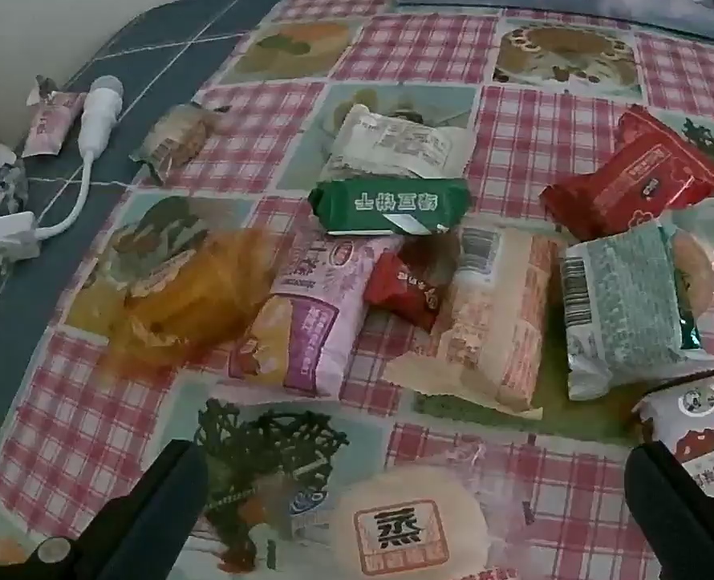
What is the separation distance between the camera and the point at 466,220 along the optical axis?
0.801 feet

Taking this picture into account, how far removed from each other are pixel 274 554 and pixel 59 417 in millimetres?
168

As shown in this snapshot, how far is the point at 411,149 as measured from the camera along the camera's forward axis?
11.21 inches

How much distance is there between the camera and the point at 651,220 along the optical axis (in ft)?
0.61

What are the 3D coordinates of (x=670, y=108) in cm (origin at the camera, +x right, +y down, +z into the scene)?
(22.2, -13.4, 28.5)

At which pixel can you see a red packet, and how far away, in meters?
(637,175), 0.207 meters

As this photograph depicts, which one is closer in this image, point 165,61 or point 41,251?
point 41,251

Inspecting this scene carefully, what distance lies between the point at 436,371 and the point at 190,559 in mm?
145

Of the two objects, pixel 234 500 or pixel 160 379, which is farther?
pixel 160 379

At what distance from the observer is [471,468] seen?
0.20 meters

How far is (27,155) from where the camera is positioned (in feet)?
1.37

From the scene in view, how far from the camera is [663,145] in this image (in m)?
0.21

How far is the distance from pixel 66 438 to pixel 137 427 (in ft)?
0.19

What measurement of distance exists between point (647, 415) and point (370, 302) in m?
0.13

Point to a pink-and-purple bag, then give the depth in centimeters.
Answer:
[306, 327], 20.7 centimeters

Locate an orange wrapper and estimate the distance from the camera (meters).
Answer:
(192, 303), 0.235 meters

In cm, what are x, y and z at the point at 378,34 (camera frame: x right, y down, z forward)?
(1.4, -23.4, 40.7)

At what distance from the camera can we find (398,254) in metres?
0.24

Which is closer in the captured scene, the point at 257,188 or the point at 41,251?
the point at 257,188

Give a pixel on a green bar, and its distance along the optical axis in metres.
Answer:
[387,205], 0.228 metres

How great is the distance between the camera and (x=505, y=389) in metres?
0.19

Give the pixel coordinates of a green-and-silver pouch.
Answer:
(623,306)
